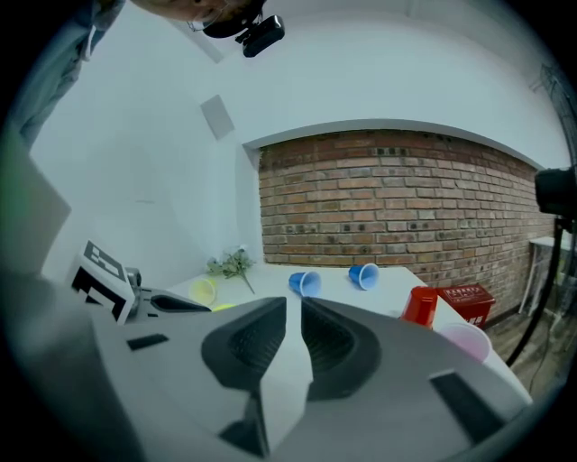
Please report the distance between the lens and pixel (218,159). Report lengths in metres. Maybe 0.672 m.
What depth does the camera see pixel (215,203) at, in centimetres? 68.8 cm, roughly.
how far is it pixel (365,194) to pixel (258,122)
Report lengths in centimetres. Roughly 71.2 cm.
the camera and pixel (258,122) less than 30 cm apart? No
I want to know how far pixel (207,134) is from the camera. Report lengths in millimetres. Close to 604 mm.
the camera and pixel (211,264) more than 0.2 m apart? Yes
